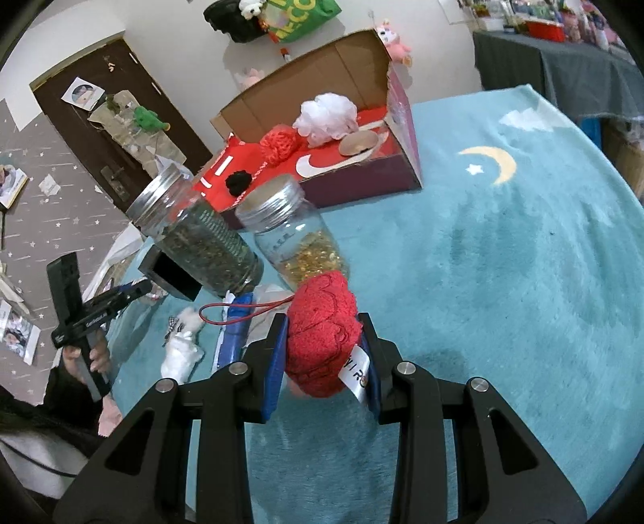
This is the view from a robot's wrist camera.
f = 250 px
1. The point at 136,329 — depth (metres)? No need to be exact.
About 0.31m.
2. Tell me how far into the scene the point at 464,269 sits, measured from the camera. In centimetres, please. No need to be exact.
About 13cm.
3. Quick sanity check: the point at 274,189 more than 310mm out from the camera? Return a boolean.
False
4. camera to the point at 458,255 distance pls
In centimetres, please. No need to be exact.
About 14cm.
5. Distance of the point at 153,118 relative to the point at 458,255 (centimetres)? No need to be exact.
About 173cm.
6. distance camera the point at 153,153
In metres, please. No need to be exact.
About 1.20m.
